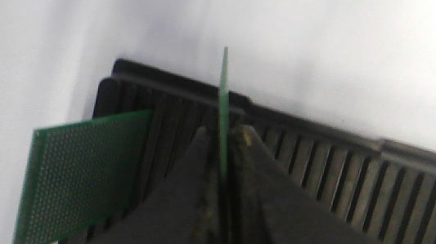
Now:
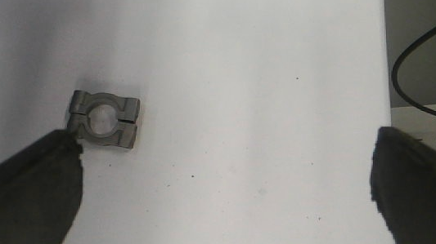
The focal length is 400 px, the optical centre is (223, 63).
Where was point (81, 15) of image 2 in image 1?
out of view
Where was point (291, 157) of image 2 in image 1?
out of view
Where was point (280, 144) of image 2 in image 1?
out of view
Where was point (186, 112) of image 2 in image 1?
out of view
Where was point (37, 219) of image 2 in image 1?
on the gripper
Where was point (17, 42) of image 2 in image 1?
out of view
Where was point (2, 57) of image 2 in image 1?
out of view
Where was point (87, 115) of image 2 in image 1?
out of view
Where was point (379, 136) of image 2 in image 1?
on the gripper
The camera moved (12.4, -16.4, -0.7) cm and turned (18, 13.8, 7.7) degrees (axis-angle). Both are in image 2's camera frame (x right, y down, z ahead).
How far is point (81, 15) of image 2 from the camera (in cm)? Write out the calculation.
Same point in image 1: out of view, so can't triangulate
Depth by eye ≈ 35.3 cm
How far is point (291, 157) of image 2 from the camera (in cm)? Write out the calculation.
Same point in image 1: out of view, so can't triangulate
Depth by eye ≈ 32.9 cm
